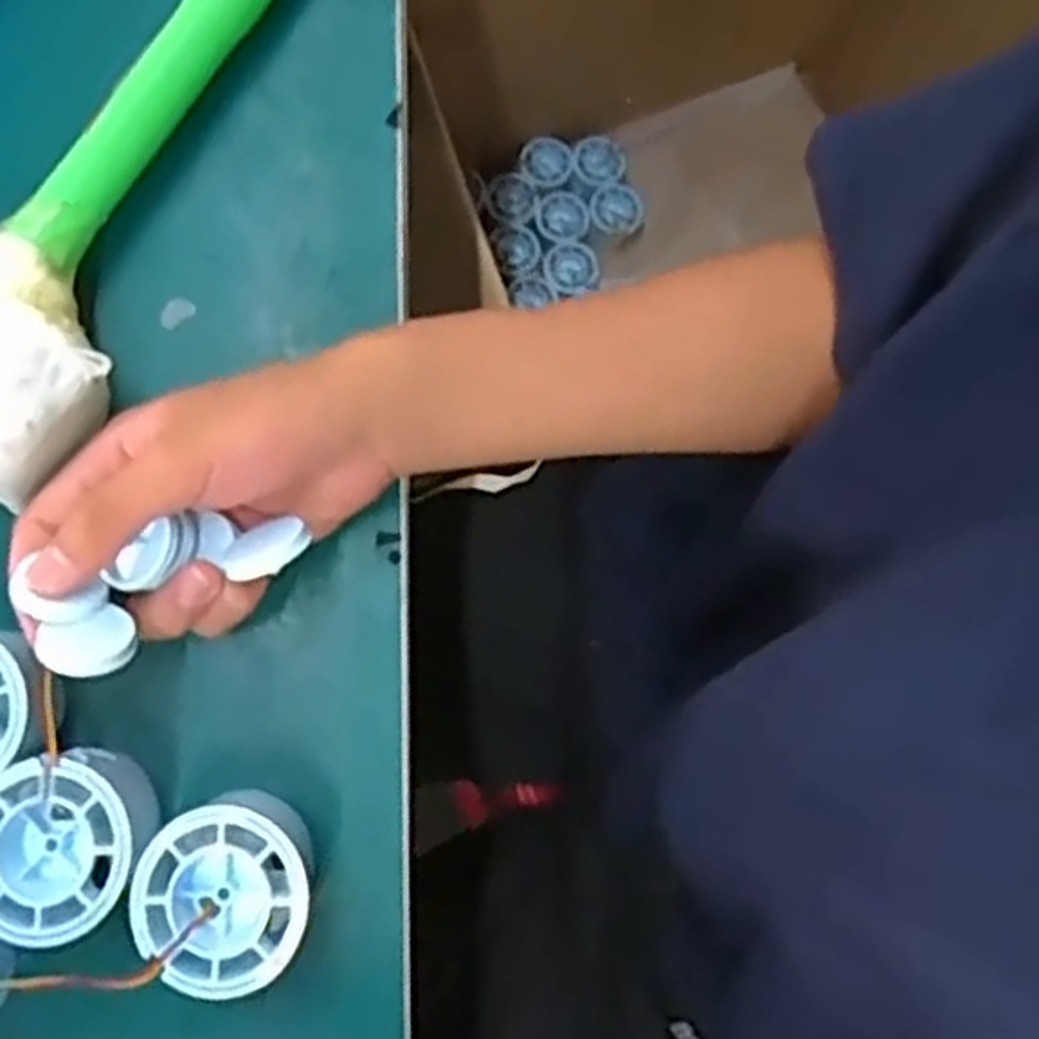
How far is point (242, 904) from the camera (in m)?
0.353
